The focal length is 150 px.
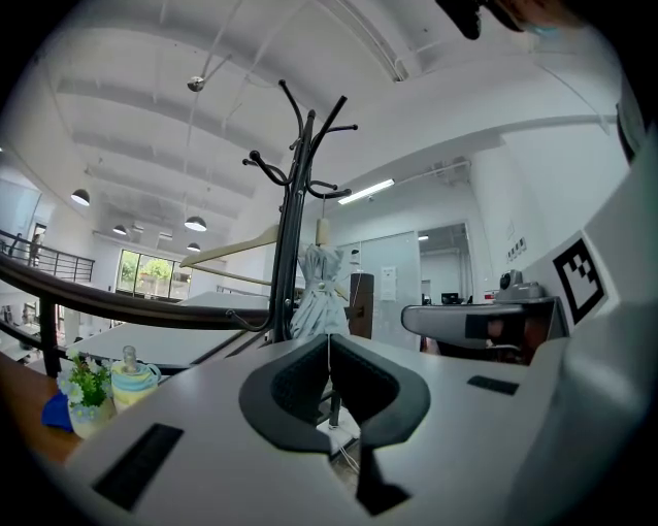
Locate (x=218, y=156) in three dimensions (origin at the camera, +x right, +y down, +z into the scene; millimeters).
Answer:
(-2288, -2208, 2424)

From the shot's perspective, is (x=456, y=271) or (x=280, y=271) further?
(x=456, y=271)

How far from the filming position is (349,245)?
3.766 m

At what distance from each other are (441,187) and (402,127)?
1909 millimetres

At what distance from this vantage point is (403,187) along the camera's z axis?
283.8 centimetres

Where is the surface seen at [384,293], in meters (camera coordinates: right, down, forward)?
(1.120, 0.620, 3.037)

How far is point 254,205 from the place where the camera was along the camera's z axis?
3882 millimetres

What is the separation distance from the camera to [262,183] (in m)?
3.451

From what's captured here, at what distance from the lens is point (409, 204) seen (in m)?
2.765

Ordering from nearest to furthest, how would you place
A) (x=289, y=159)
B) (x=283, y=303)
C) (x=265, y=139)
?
(x=283, y=303) < (x=265, y=139) < (x=289, y=159)

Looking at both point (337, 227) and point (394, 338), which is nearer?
point (394, 338)

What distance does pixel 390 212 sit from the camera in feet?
9.953

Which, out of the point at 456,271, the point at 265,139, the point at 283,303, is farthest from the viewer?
the point at 456,271

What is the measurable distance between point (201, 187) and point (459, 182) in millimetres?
5757

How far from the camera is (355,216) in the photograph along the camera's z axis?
11.738 ft

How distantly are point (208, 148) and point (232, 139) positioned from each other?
564 mm

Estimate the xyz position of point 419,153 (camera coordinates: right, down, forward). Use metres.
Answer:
(0.765, -0.930, 1.047)

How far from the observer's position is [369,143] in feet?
4.465

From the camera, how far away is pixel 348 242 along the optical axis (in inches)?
147.28

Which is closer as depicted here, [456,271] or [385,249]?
[385,249]

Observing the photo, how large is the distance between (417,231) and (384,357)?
3165 millimetres

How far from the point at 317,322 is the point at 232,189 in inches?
178.16

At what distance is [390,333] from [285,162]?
407.4cm
